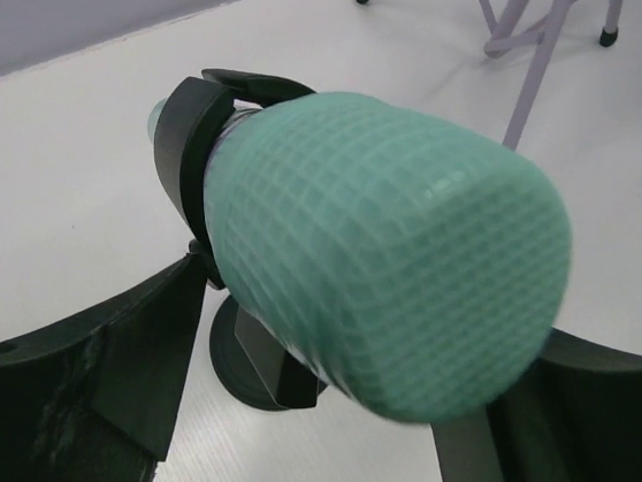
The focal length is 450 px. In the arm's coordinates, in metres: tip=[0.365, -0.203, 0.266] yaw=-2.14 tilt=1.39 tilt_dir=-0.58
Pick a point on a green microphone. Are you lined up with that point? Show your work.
Green microphone: pixel (382, 264)
Going straight down, the gripper lands at: (308, 268)
Gap right in the image ≈ 0.008 m
Gap up in the image ≈ -0.035 m
Image right, in the arm's axes = (cos(yaw), sin(yaw)) = (cos(-2.14), sin(-2.14)) = (-0.539, -0.842)
Image up, in the arm's axes = (-sin(yaw), cos(yaw)) = (0.842, -0.539)
Move = gap right × image right + gap up × image up = 0.008 × (-0.539, -0.842) + (-0.035) × (0.842, -0.539) = (-0.034, 0.012) m
Target = tip + move = (0.365, -0.203) + (-0.034, 0.012) = (0.331, -0.191) m
Length of the move = √((-0.034)² + 0.012²) = 0.036 m
Lined up (within 0.02 m)? 0.036 ≥ 0.02, so no
